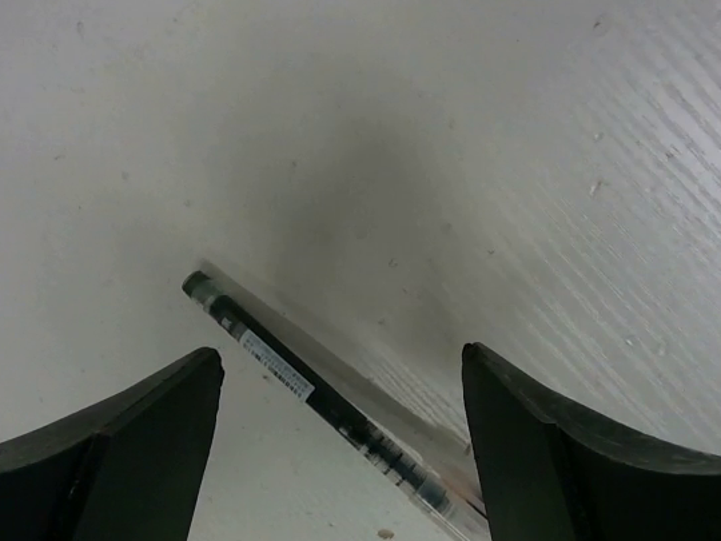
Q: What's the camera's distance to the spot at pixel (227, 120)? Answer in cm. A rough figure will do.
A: 17 centimeters
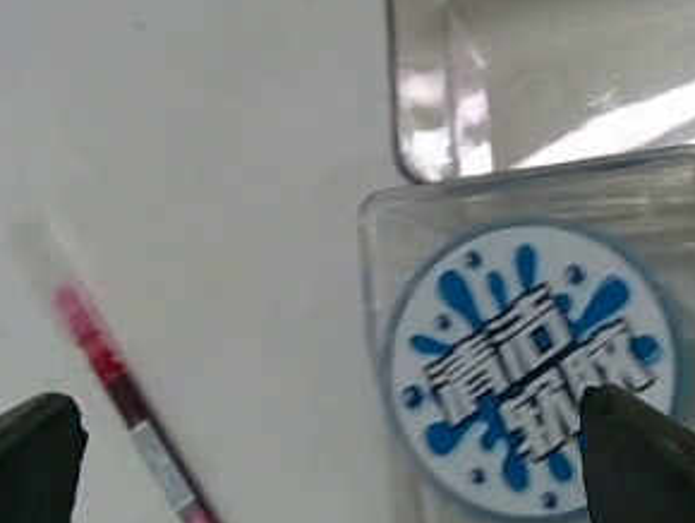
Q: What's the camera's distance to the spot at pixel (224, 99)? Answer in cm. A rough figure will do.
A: 31 centimeters
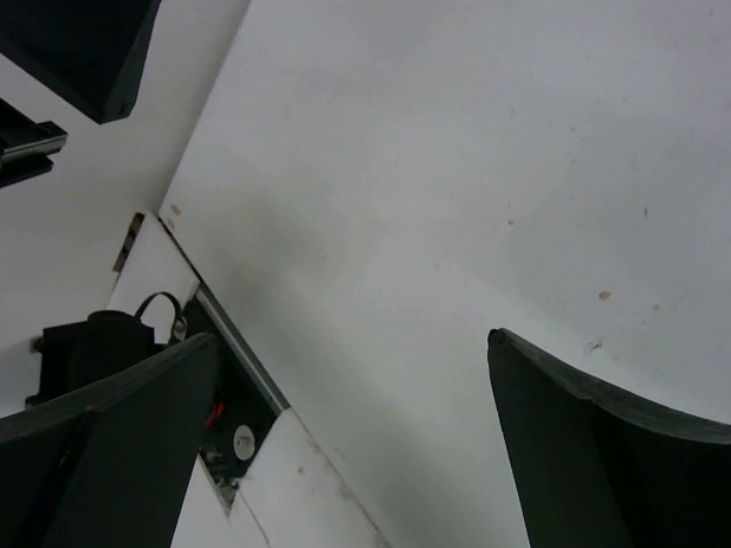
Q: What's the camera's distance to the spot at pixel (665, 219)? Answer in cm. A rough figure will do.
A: 23 centimeters
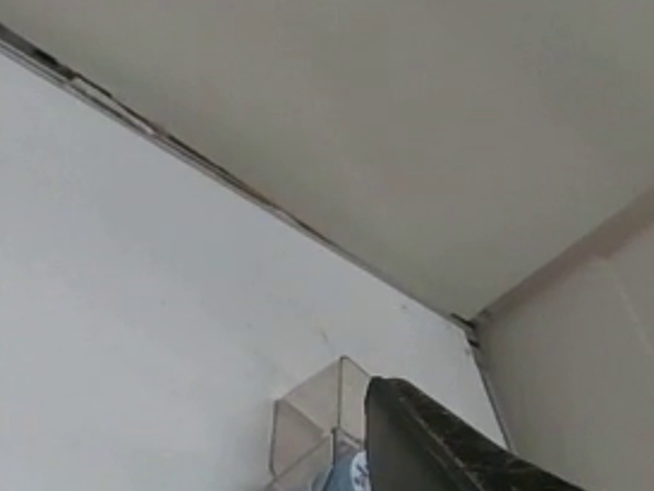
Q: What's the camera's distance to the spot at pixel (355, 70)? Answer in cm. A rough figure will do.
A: 79 centimeters
